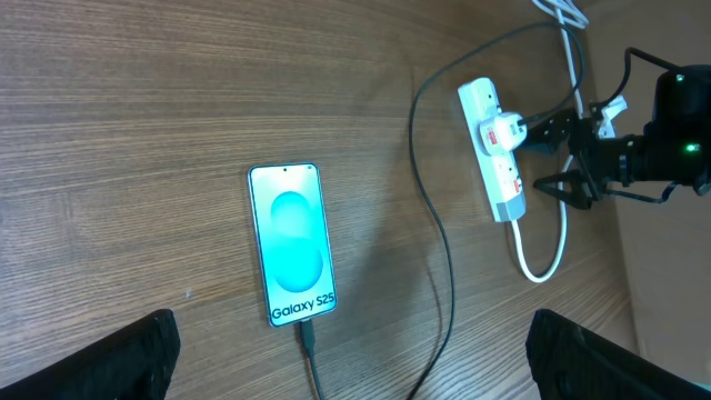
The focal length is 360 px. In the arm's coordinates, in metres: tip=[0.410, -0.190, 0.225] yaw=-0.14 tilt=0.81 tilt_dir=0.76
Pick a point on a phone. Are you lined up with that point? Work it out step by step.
Phone: pixel (284, 185)
Going straight down, the gripper lands at: (193, 276)
Error right in the picture ≈ 0.072 m
Error up in the picture ≈ 0.083 m
Picture right, in the arm's axes = (cos(yaw), sin(yaw)) = (cos(-0.14), sin(-0.14)) = (0.990, -0.140)
Picture up, in the arm's axes = (-sin(yaw), cos(yaw)) = (0.140, 0.990)
Move = error right × picture right + error up × picture up = 0.072 × (0.990, -0.140) + 0.083 × (0.140, 0.990) = (0.083, 0.072) m
New position = tip + move = (0.410, -0.190) + (0.083, 0.072) = (0.493, -0.118) m
Distance to move = √(0.083² + 0.072²) = 0.110 m
Lined up (within 0.02 m)? 0.110 ≥ 0.02, so no
